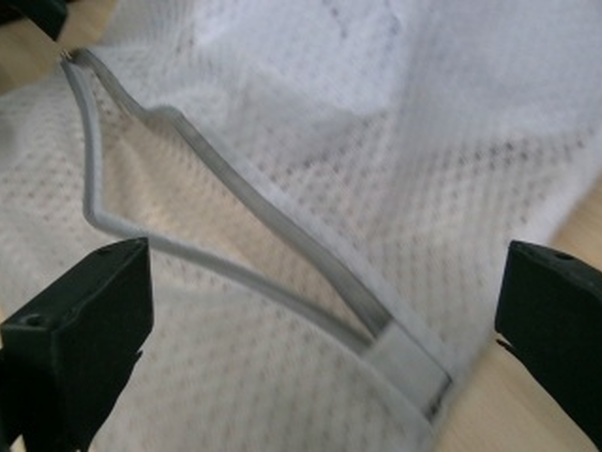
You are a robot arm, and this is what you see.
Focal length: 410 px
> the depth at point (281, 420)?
13.5 centimeters.
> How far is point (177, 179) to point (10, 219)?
8.1 centimeters.
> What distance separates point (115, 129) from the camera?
21.2 centimeters.
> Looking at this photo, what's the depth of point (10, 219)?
18.5 centimeters.
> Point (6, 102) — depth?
23.5 centimeters.
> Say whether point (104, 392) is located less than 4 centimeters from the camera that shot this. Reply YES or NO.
NO.
